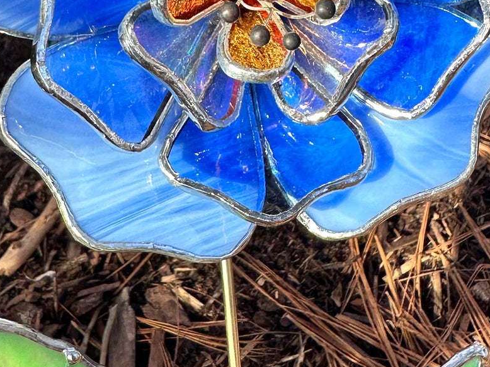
(1) What's the depth of the light blue outer petal located at x=111, y=183 in this frame?
A. 10.4 in
B. 27.5 in
C. 16.9 in
Solution: C
(2) I want to know how far the light blue outer petal located at x=111, y=183 is from the wood chip located at x=120, y=338.
A. 4.7 in
B. 3.3 in
Solution: A
(3) Taking depth into account, what's the distance between point x=300, y=317 and point x=205, y=172?
A. 5.7 in
B. 14.9 in
C. 3.5 in
D. 9.2 in
Solution: A
